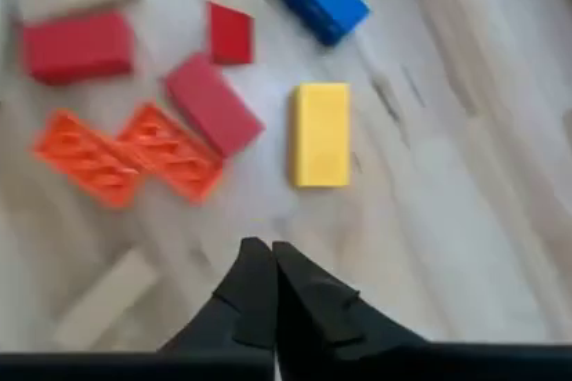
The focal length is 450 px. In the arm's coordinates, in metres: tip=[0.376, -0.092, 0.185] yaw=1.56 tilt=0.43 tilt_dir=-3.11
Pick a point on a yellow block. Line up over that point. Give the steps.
Yellow block: at (318, 134)
Where the gripper would land: (251, 230)
Gap right in the image ≈ 0.037 m
Gap up in the image ≈ 0.057 m
Image right, in the arm's axes = (cos(yaw), sin(yaw)) = (cos(1.56), sin(1.56)) = (0.011, 1.000)
Image up, in the arm's axes = (-sin(yaw), cos(yaw)) = (-1.000, 0.011)
Move = gap right × image right + gap up × image up = 0.037 × (0.011, 1.000) + 0.057 × (-1.000, 0.011) = (-0.057, 0.038) m
Target = tip + move = (0.376, -0.092) + (-0.057, 0.038) = (0.319, -0.054) m
Distance to move = √((-0.057)² + 0.038²) = 0.069 m
Lined up already (within 0.02 m)? 0.069 ≥ 0.02, so no
